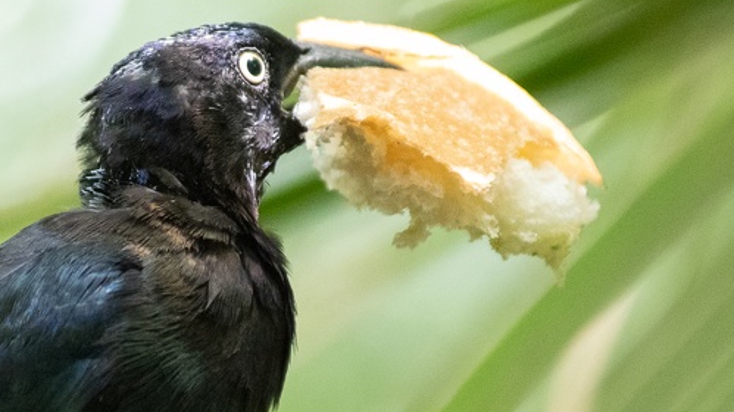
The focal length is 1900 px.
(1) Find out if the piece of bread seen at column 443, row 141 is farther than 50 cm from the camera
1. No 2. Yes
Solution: 1. No
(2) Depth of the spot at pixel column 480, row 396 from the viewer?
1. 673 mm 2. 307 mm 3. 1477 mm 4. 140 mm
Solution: 2. 307 mm
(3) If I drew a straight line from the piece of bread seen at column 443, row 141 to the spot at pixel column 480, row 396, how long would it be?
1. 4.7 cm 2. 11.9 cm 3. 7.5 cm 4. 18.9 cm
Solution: 1. 4.7 cm
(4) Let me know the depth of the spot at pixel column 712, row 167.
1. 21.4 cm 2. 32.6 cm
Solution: 2. 32.6 cm
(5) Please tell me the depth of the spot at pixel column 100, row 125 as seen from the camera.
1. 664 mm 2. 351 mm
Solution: 2. 351 mm
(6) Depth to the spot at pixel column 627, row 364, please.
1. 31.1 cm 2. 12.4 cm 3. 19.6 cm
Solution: 1. 31.1 cm
